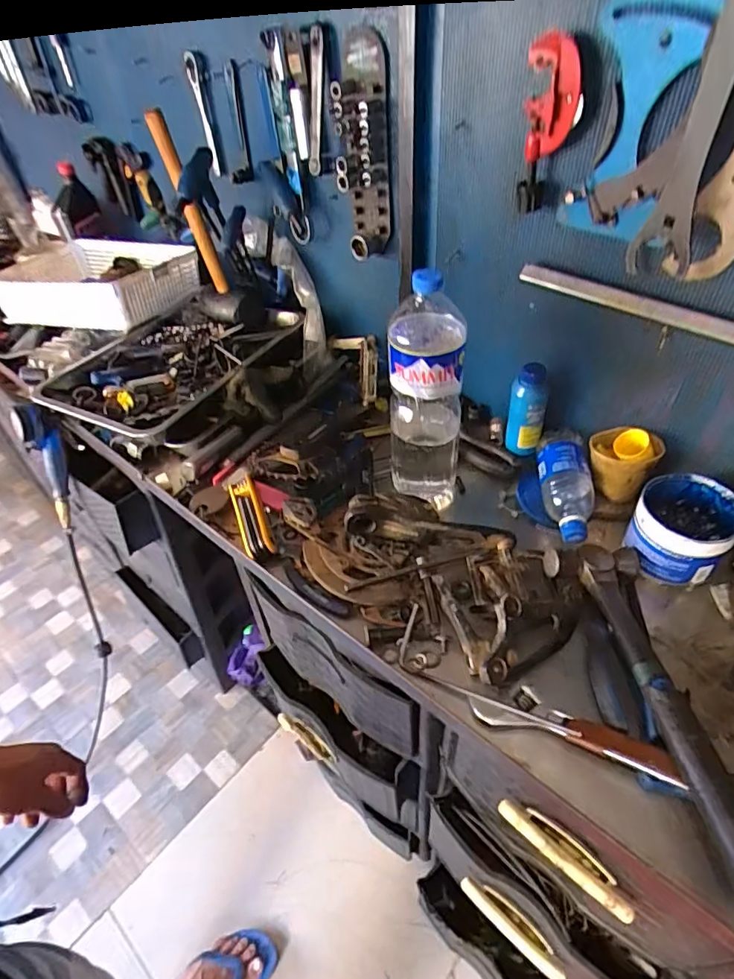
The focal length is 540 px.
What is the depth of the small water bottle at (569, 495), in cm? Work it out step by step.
Opposite edges: (555, 433), (577, 545)
Physical size: about 14.9 cm
Apparent size = sqrt((577 - 555)^2 + (545 - 433)^2) = 114 px
Depth = focal length * physical size / apparent size = 540 * 14.9 / 114 = 70.6 cm
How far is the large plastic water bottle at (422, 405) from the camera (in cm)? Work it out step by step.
Opposite edges: (434, 269), (434, 508)
Physical size: about 29.3 cm
Apparent size = 508 - 269 = 239 px
Depth = focal length * physical size / apparent size = 540 * 29.3 / 239 = 66.2 cm
